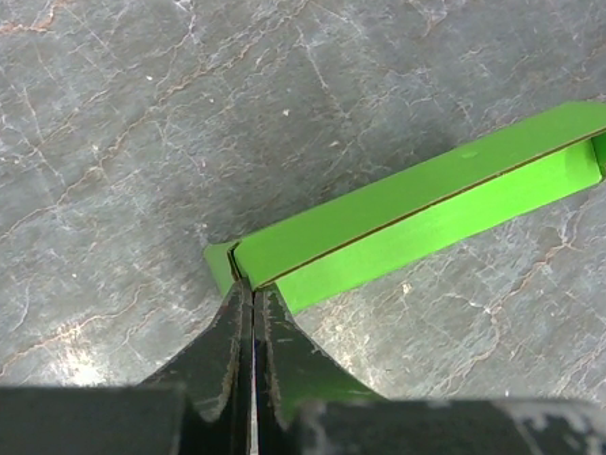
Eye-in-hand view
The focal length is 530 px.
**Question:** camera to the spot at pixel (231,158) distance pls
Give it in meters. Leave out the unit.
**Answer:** 0.235

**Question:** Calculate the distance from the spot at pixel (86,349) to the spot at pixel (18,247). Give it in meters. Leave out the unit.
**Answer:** 0.051

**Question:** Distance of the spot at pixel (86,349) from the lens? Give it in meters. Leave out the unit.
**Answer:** 0.212

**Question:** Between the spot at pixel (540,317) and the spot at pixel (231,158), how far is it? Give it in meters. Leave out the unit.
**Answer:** 0.161

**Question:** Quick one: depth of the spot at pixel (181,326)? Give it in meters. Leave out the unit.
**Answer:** 0.221

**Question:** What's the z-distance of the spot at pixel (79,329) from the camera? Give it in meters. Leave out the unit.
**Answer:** 0.213

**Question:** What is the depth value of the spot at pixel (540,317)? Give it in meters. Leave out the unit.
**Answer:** 0.256

